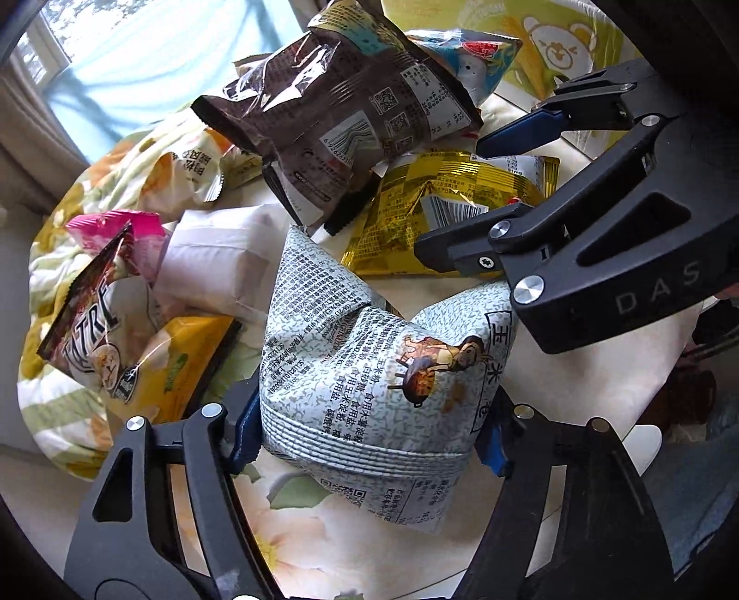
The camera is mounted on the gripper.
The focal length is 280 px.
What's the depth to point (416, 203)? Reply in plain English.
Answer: Roughly 14.2 cm.
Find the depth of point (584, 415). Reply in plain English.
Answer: 10.1 cm or so.
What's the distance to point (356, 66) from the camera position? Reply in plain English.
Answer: Its depth is about 11.1 cm.
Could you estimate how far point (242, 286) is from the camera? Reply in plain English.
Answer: I'd estimate 15.1 cm.
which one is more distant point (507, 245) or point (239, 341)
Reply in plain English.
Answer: point (239, 341)
